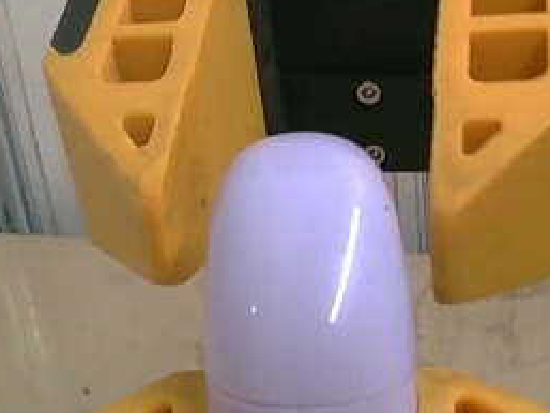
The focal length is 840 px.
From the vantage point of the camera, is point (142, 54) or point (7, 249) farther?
point (7, 249)

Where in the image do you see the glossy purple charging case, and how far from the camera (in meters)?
[311, 307], 0.074 meters

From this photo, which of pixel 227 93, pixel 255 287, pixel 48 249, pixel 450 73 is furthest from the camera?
pixel 48 249

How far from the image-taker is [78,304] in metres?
0.73

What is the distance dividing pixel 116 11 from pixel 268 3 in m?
0.04

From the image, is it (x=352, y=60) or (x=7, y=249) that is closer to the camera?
(x=352, y=60)

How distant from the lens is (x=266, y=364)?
7.4 cm

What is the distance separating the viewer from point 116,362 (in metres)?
0.65

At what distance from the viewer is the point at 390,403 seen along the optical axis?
0.246 feet

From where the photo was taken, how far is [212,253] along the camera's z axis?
8.2 centimetres

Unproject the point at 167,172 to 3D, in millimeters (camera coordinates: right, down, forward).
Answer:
(-14, -5, 110)

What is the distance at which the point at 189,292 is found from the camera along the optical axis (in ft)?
2.38

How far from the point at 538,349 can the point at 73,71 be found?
1.733 ft

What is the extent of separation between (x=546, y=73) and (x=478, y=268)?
27 millimetres

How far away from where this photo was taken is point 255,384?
0.07m

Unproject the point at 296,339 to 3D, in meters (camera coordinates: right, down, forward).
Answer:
(0.002, 0.011, 0.073)

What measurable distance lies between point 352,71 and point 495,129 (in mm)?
75

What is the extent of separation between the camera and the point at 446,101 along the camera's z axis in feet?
0.35
